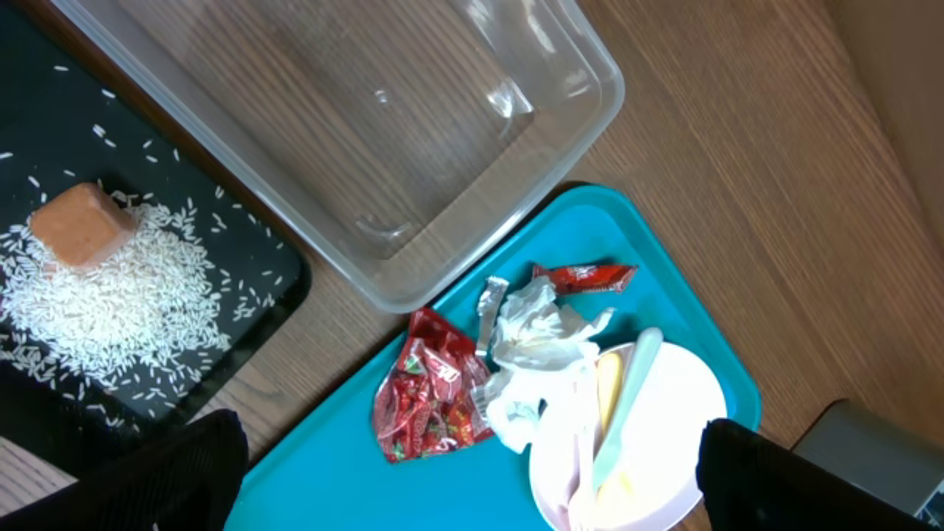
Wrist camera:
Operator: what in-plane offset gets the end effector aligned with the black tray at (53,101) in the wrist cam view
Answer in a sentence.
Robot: To point right at the black tray, I need to shift 9.6 inches left and 1.5 inches up.
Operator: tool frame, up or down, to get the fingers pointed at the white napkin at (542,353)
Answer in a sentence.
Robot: In the gripper frame, the vertical direction toward the white napkin at (542,353) is down.
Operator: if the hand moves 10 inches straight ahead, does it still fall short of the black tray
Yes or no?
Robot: No
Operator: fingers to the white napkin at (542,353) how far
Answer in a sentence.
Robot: From the fingertips, the distance to the white napkin comes to 9.5 inches.
